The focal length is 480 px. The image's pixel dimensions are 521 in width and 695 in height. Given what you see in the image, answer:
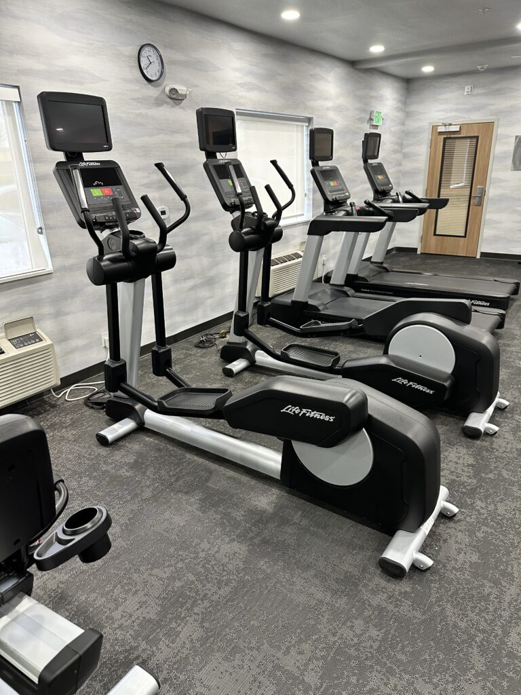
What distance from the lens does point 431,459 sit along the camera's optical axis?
74.5 inches

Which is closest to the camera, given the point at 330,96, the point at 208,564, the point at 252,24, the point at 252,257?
the point at 208,564

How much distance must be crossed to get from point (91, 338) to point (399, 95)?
672 cm

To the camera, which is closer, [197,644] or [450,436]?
[197,644]

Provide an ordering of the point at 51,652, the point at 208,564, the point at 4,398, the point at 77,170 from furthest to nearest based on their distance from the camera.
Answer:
the point at 4,398 → the point at 77,170 → the point at 208,564 → the point at 51,652

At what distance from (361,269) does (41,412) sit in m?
3.86

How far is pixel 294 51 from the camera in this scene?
528 cm

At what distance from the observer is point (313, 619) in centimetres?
170

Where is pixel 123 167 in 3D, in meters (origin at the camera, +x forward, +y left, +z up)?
(3.69, 1.07, 1.39)

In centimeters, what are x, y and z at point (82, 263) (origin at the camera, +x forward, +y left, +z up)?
(351, 131, 62)

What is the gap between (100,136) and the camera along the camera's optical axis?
8.44ft

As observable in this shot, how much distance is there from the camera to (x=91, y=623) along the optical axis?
1.70 m

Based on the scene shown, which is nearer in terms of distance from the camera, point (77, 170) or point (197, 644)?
point (197, 644)

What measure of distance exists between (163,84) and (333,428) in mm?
3361

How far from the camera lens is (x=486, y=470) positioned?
2.52m

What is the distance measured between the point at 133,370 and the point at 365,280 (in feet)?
10.5

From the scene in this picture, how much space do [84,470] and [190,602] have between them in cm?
111

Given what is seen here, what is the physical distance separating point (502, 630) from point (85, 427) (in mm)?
2442

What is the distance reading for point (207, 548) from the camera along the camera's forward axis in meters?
2.03

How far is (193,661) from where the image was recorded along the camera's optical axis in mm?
1559

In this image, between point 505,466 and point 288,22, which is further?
point 288,22

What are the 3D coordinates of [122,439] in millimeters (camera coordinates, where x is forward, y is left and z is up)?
(2879, 835, -556)

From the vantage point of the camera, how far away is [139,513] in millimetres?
2256
